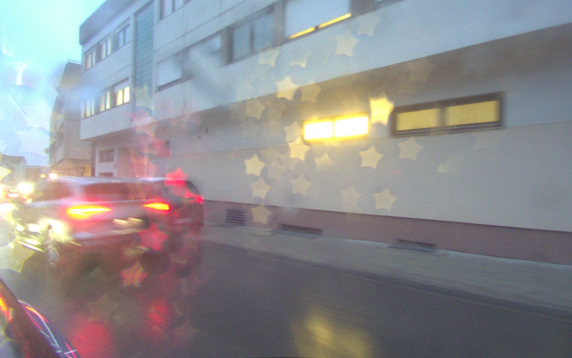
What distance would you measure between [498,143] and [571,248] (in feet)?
6.70

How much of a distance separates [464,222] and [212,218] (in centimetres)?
833

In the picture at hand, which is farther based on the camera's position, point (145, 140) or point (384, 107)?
point (145, 140)

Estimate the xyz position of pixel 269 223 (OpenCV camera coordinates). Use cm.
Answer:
(-39, 140, 948)

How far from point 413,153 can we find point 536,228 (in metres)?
2.53

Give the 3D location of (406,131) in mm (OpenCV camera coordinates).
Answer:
(2879, -1046, 6853)

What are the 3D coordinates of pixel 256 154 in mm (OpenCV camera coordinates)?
(-851, -755, 9887)

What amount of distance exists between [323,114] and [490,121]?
12.7 feet

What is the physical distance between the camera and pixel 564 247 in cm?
506

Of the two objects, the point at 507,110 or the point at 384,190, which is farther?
the point at 384,190

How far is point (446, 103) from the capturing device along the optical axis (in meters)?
6.32

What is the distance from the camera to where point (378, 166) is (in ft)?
23.5

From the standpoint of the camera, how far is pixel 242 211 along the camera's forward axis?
10.2m

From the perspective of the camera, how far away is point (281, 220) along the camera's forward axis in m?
9.16

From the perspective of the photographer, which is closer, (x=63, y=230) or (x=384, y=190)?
(x=63, y=230)

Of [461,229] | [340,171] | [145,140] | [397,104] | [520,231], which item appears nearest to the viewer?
[520,231]

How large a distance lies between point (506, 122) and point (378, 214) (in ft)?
10.1

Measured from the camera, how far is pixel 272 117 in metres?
9.52

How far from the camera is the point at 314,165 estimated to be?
8.36m

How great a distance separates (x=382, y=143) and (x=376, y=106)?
3.01 ft

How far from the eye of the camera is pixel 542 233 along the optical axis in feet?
17.2

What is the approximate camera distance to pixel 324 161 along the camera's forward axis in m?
8.16

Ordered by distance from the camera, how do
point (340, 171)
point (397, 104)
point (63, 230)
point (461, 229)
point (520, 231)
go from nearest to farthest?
point (63, 230)
point (520, 231)
point (461, 229)
point (397, 104)
point (340, 171)
